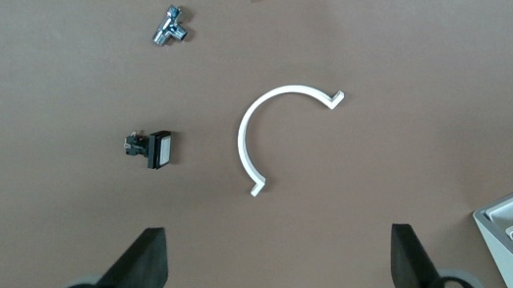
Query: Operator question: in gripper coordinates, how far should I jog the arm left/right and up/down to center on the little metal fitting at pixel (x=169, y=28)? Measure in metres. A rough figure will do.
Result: The gripper should go 0.18 metres left and 0.11 metres up.
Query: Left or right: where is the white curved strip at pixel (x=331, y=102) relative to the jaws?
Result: Should be right.
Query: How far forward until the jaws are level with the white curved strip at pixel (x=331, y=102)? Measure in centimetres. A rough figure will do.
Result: 38 centimetres ahead.
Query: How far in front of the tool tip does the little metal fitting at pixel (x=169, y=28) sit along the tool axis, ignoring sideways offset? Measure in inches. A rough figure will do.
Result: That'd be 15 inches.
